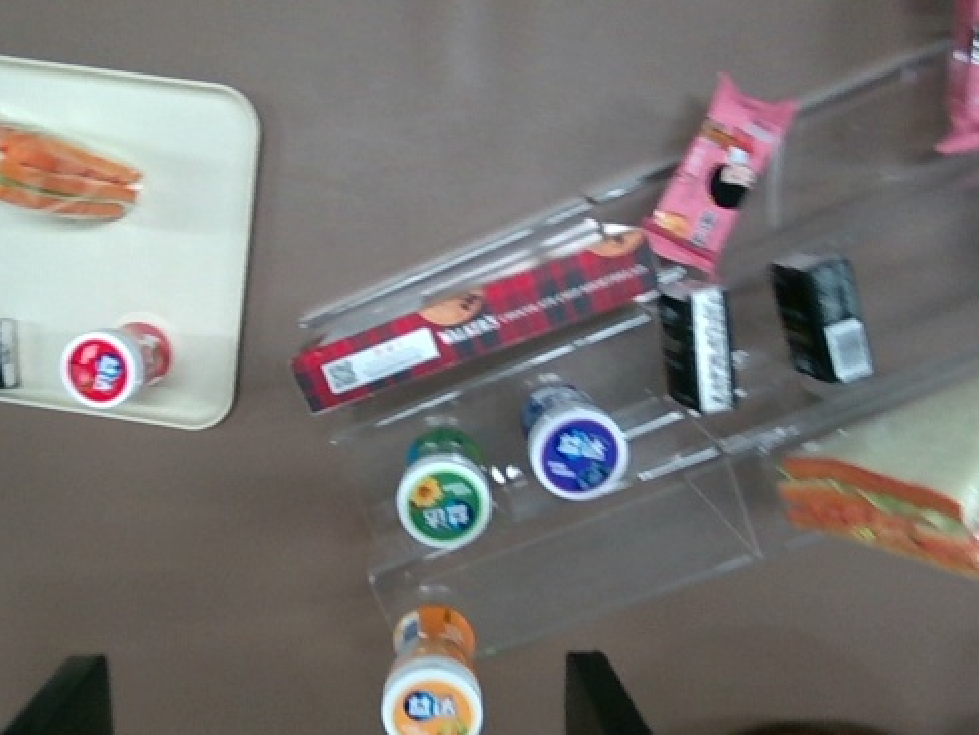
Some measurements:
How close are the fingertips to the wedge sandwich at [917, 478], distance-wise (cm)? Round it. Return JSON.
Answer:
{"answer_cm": 35}
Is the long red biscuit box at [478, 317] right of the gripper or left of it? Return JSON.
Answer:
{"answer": "right"}
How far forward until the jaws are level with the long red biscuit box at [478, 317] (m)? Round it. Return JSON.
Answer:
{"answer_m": 0.35}
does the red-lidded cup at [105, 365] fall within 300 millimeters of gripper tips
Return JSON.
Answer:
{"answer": false}
